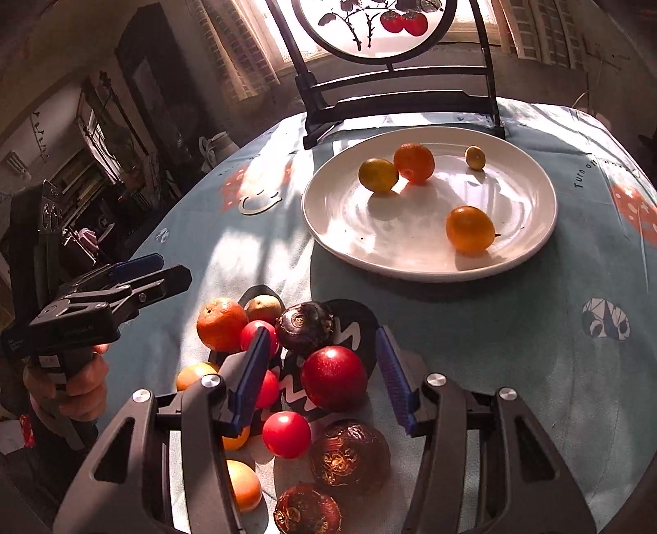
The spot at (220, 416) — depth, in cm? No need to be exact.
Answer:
approx. 6 cm
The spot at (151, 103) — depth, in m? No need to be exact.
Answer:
approx. 1.12 m
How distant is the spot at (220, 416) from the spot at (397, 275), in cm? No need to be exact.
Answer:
approx. 13 cm
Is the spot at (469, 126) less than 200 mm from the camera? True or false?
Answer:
false
